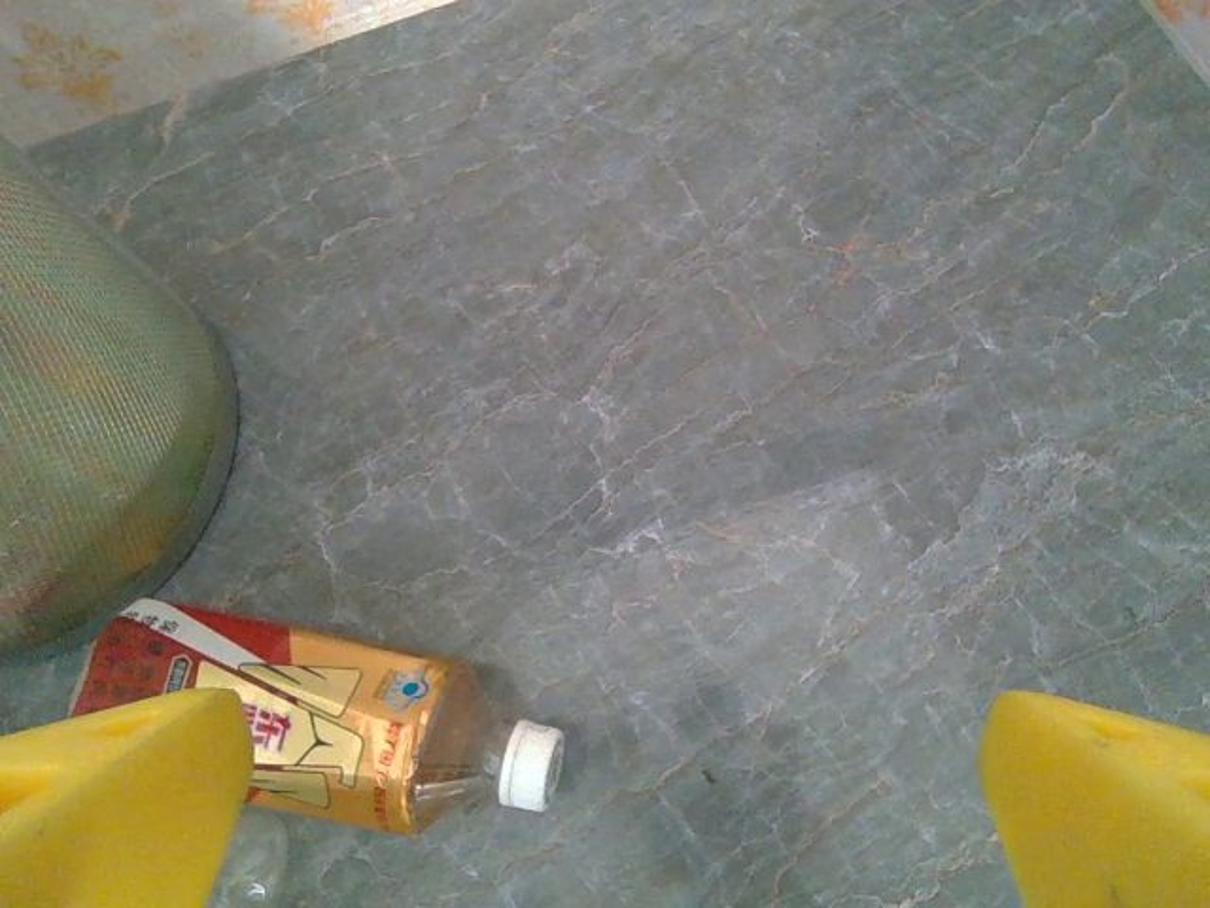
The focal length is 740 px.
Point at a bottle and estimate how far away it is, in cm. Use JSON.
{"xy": [380, 738], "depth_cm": 25.9}
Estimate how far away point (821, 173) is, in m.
0.391
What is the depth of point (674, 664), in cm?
31.6
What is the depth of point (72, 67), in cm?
43.9
